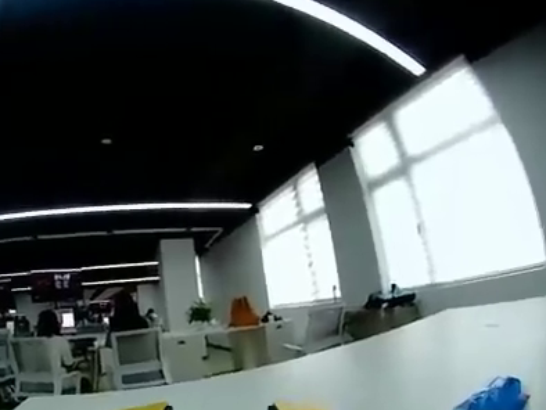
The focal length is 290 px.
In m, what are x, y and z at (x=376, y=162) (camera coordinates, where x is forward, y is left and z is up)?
(3.121, -1.147, 0.507)

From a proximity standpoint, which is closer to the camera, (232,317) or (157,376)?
(157,376)

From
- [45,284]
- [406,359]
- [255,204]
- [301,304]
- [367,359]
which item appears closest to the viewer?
[406,359]

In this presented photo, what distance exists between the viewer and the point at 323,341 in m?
2.446

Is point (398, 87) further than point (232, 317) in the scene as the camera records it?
No

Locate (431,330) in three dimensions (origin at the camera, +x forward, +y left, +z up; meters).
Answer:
(1.124, -0.757, -0.517)

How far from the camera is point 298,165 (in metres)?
4.185

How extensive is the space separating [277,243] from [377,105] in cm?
280.4

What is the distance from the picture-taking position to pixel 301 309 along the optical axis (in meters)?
4.005

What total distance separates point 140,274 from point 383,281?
4234 millimetres

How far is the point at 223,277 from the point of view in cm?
599.5

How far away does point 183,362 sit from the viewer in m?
2.722

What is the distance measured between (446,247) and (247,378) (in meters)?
2.213

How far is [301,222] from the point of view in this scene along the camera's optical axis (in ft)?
14.266

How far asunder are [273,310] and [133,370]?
9.807ft

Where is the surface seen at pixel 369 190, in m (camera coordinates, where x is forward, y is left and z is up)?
(3.209, -1.086, 0.199)

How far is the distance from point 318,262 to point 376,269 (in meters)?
1.116

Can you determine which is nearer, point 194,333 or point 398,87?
point 398,87

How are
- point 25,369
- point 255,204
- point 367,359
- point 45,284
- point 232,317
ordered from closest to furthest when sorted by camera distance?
point 367,359, point 25,369, point 45,284, point 232,317, point 255,204

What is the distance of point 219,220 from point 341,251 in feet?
9.128

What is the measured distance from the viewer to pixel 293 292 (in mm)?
4382

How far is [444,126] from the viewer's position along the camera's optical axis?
2.315 meters

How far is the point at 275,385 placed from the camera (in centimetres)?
71.8
